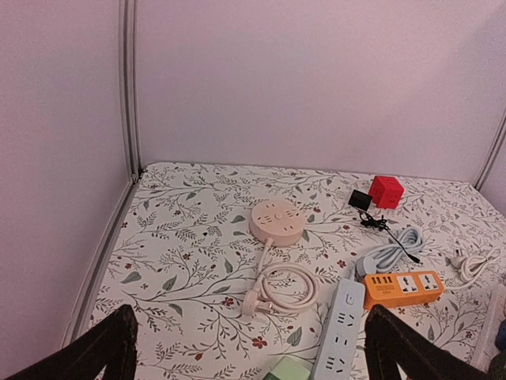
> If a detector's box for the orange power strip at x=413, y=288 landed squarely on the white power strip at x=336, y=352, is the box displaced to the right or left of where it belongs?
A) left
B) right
A
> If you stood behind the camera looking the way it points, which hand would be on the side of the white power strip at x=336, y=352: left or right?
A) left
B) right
B
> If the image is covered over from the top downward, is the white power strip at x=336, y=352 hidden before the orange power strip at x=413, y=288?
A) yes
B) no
B
